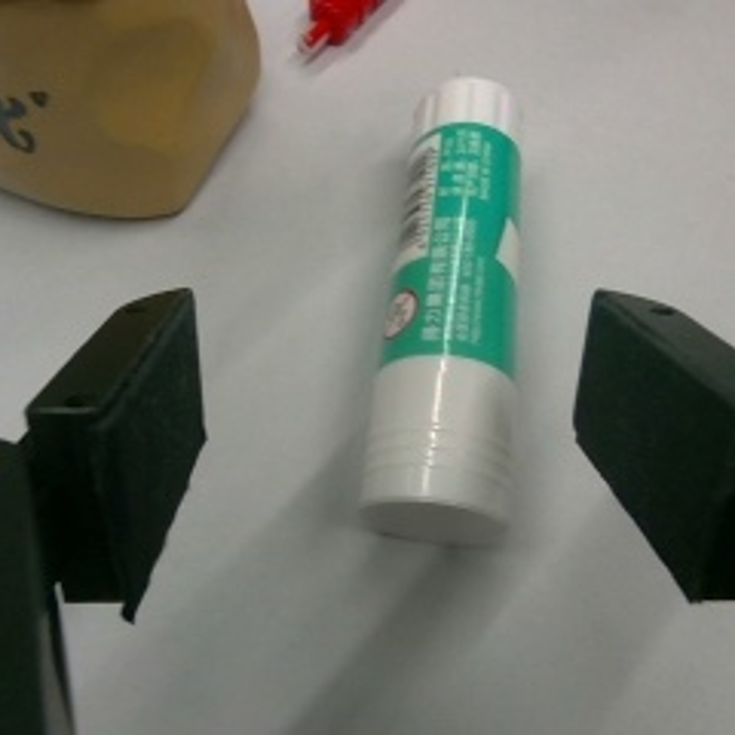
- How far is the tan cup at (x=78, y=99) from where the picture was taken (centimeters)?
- The depth is 12.2cm.
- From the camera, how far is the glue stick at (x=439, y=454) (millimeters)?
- Close to 108mm.
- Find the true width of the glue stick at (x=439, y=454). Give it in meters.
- Approximately 0.022m.
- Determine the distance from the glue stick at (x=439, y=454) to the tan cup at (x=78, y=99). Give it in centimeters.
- Somewhere around 9.2cm.
